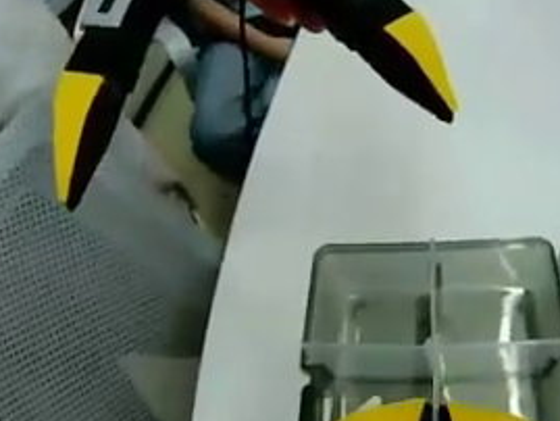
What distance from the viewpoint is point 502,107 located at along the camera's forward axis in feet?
0.97

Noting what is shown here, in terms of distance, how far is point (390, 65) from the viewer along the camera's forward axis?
0.17 meters

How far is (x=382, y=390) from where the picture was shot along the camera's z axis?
0.20 meters

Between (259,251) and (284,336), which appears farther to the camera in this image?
(259,251)

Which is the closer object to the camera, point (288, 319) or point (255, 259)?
point (288, 319)

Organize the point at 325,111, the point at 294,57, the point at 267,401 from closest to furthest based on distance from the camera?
the point at 267,401
the point at 325,111
the point at 294,57

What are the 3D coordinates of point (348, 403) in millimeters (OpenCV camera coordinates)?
(29, 97, 207)

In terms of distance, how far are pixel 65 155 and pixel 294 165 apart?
0.20 m

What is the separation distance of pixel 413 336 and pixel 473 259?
5.3cm

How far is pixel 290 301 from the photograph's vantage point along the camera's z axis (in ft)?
0.84

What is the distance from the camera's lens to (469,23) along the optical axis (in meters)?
0.38

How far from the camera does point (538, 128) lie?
27.2 cm

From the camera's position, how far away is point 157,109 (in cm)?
195.1

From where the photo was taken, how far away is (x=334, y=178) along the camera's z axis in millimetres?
303

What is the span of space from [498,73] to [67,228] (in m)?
0.33

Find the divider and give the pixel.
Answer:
(434, 319)

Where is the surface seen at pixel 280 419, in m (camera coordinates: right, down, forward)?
(-0.006, 0.108, 0.216)

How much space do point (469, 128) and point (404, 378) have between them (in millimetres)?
186
